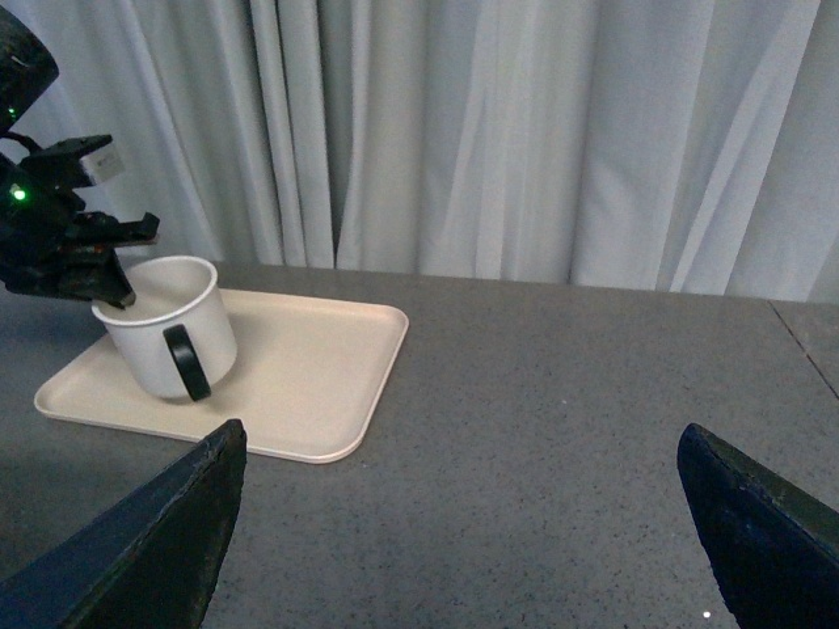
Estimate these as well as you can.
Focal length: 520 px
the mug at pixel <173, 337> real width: 9.0 cm.
